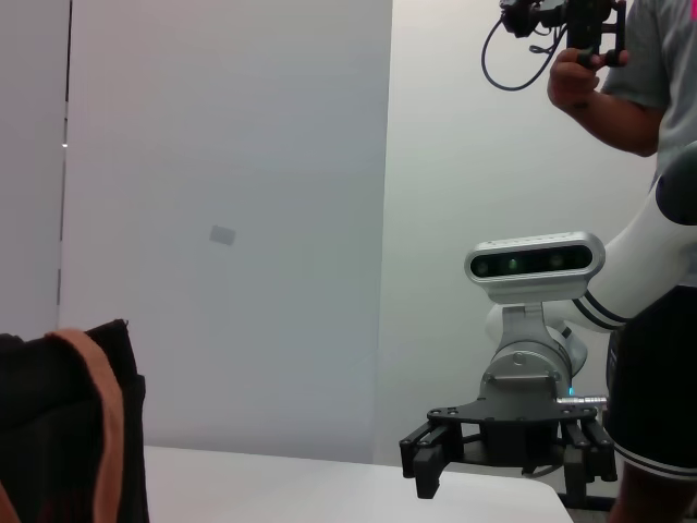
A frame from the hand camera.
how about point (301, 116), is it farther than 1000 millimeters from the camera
no

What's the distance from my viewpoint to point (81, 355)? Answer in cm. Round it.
32

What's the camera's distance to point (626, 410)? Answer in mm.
1072

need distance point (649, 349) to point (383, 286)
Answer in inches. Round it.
41

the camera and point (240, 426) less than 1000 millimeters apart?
yes

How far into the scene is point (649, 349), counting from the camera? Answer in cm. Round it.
105

